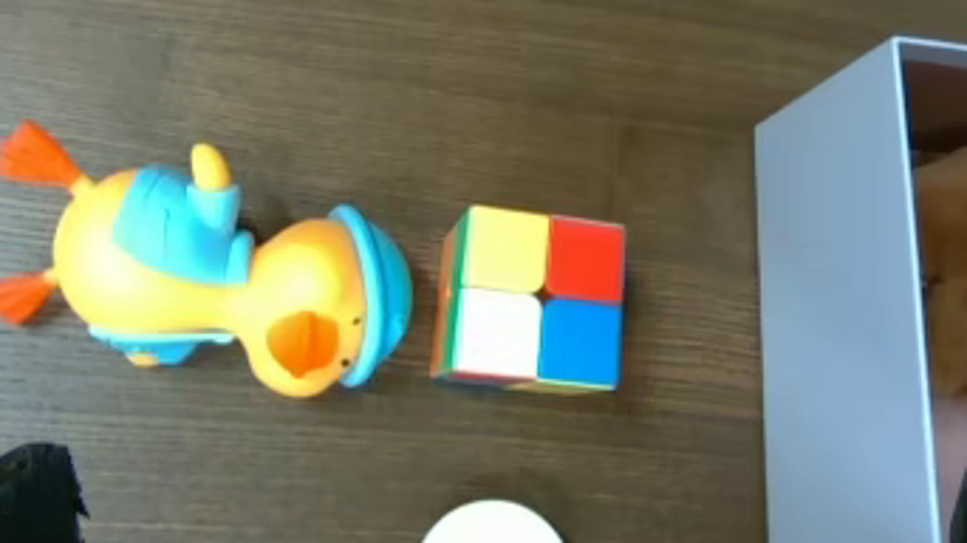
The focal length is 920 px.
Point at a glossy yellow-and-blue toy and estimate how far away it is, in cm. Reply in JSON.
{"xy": [171, 281], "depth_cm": 25.2}
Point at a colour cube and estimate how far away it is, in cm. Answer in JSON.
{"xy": [530, 275], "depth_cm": 27.3}
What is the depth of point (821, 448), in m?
0.291
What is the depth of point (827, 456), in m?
0.287
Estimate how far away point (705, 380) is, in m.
0.330
